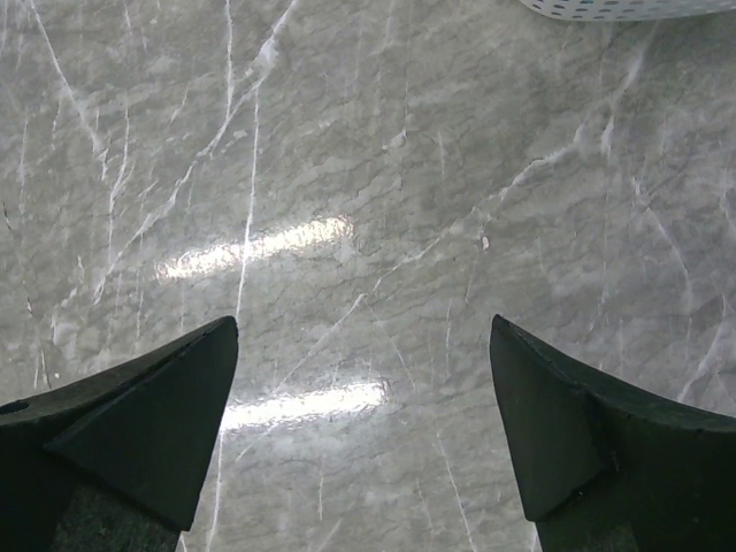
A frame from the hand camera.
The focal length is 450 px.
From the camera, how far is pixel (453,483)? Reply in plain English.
From the lens, pixel (453,483) is about 290 mm away.
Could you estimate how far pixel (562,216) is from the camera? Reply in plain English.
Pixel (562,216) is at a depth of 268 mm.
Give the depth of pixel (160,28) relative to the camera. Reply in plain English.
Seen from the camera, pixel (160,28) lies at a depth of 304 mm.
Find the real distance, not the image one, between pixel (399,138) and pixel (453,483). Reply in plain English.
The straight-line distance between pixel (399,138) and pixel (453,483) is 223 mm.
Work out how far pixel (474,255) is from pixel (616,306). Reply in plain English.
The 3D distance between pixel (474,255) and pixel (616,306) comes to 88 mm.
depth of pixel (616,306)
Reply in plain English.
The camera is separated from pixel (616,306) by 266 mm.
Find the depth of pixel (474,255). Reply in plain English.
As far as I can tell, pixel (474,255) is 278 mm from the camera.
